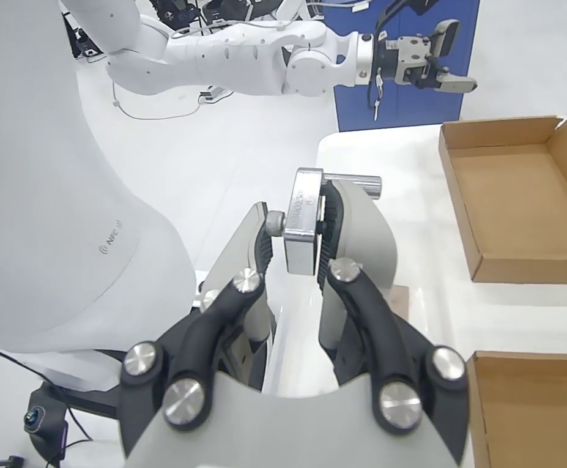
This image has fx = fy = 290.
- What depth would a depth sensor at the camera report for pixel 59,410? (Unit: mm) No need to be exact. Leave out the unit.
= 797
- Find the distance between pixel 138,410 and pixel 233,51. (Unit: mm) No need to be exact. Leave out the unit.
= 462
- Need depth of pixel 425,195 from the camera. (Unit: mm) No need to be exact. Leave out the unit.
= 547
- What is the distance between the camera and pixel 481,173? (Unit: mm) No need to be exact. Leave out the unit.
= 545
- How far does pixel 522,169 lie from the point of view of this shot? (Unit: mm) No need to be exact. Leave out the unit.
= 529
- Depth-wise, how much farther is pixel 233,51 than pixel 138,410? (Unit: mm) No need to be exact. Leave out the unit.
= 341
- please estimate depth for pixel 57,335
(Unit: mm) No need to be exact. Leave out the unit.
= 308
